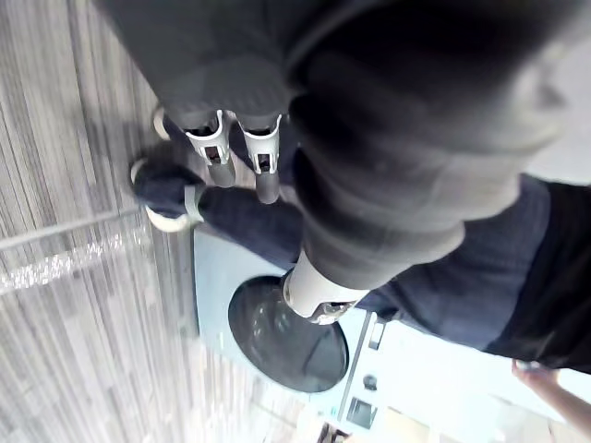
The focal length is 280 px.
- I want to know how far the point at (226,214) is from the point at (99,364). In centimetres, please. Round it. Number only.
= 56
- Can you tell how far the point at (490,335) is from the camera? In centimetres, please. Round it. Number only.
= 43
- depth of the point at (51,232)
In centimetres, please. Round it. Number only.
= 56
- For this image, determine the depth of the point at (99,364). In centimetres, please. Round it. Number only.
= 74
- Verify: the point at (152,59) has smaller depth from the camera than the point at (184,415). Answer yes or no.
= Yes
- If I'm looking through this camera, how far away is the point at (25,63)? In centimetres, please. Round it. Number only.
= 45
